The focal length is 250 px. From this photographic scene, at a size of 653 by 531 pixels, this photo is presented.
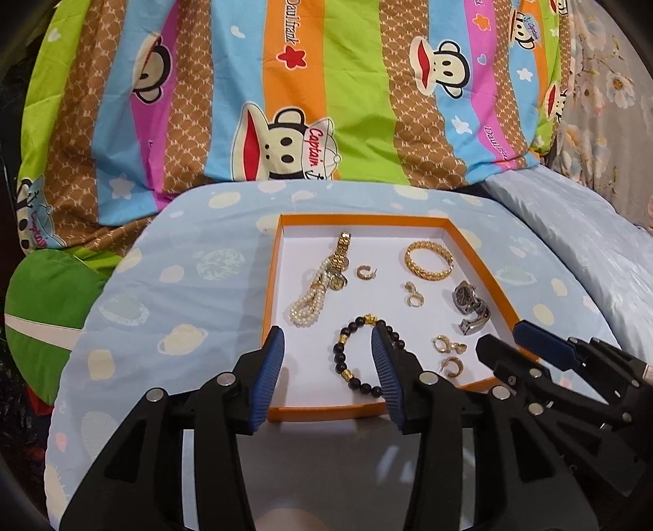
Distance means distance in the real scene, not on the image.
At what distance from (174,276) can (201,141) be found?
1.141 ft

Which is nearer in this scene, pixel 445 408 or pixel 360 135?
pixel 445 408

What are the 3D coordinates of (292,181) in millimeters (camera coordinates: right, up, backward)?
(-58, 145, -416)

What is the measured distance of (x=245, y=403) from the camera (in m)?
0.069

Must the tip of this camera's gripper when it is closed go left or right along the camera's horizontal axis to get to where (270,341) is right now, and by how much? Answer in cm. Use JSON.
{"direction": "left", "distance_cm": 2.4}

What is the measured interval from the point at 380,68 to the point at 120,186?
0.639 m

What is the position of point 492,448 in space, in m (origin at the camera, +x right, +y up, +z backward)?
(0.047, -0.052, -0.045)

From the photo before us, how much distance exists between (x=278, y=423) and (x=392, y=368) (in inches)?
3.86

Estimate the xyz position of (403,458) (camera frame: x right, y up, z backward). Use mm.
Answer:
(49, -123, -120)

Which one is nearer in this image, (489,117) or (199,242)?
(199,242)

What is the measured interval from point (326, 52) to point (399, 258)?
1.627 feet

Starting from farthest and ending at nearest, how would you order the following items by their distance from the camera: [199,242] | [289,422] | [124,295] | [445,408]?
[199,242]
[124,295]
[289,422]
[445,408]

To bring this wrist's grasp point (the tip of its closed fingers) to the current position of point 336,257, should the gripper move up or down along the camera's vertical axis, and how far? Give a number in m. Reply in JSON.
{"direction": "up", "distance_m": 0.043}

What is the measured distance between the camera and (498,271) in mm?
264

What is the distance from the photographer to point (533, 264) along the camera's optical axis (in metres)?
0.278

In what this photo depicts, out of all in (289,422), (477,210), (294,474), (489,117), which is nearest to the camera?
(294,474)

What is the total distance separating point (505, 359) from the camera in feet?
0.341

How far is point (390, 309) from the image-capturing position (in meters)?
0.216

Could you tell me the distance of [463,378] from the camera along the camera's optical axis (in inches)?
6.36

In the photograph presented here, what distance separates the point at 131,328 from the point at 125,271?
94mm

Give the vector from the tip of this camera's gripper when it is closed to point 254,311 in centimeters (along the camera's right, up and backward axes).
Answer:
(-6.1, -0.4, -7.6)

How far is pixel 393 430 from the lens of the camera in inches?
5.34

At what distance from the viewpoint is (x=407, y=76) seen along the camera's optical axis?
453mm

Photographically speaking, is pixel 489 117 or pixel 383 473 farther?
pixel 489 117

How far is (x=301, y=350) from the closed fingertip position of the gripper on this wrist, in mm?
62

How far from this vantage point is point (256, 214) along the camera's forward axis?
0.326 metres

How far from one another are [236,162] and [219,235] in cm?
22.4
